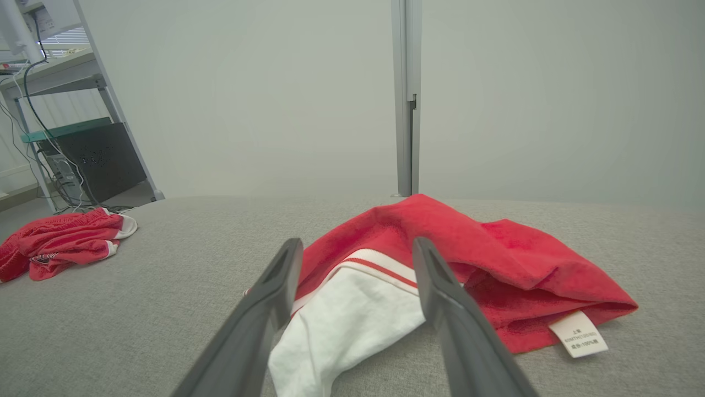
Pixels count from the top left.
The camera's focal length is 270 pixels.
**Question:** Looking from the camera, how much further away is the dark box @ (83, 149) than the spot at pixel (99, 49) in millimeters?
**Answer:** 649 millimeters

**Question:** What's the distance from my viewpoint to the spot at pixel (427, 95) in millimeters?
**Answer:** 628 millimeters

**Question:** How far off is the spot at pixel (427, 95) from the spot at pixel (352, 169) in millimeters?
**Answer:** 275 millimeters

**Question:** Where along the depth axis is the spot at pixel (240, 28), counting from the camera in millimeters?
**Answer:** 686 millimeters

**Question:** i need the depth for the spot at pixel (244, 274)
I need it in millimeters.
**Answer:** 293 millimeters

